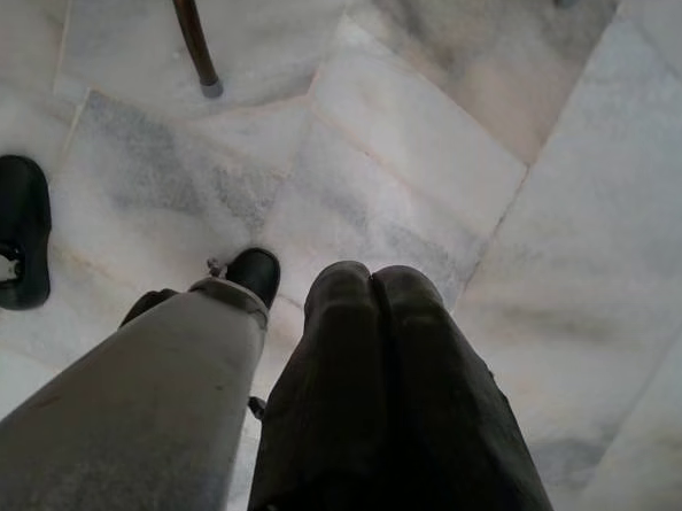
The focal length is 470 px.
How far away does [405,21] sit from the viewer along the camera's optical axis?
22.99 inches

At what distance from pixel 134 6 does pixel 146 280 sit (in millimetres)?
335

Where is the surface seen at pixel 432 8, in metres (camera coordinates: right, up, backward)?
(0.112, 0.306, -0.582)

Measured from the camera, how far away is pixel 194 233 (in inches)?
23.80

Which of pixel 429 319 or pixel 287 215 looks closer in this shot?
pixel 429 319

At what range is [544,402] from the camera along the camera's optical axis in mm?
679

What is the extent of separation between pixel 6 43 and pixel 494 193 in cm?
62.6

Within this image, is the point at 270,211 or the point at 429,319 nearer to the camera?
the point at 429,319

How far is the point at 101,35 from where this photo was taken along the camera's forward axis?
55.7 centimetres

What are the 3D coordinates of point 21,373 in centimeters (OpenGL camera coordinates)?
(-43.1, -15.9, -62.2)

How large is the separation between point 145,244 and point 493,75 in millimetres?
497

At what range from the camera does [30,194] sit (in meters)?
0.569

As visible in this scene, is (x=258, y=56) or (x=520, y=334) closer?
(x=258, y=56)

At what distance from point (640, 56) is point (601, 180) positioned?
0.161 metres

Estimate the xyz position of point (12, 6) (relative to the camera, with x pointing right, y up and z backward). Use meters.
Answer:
(-0.383, 0.290, -0.543)

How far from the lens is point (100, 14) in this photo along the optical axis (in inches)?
21.77

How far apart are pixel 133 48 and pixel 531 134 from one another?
0.511 metres

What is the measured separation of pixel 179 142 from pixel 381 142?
0.256 metres

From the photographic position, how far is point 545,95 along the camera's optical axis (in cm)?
60.8

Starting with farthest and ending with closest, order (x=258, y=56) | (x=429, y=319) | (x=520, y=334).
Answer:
(x=520, y=334) → (x=258, y=56) → (x=429, y=319)

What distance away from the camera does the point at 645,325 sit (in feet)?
2.219

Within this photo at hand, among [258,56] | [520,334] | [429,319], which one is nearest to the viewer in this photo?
[429,319]

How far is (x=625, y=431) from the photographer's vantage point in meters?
0.699
